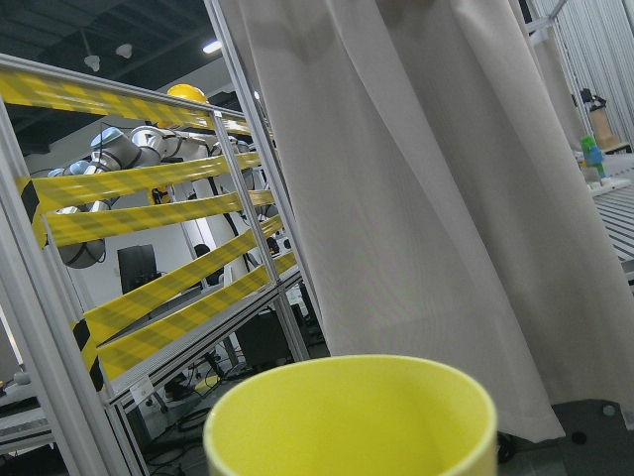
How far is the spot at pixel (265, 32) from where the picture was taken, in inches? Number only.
36
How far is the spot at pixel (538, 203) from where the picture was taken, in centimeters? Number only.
78
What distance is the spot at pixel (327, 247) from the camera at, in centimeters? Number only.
92
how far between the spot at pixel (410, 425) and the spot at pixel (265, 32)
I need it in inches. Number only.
36
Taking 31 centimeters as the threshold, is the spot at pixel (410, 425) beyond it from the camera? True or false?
false
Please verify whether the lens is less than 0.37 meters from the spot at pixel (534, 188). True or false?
false
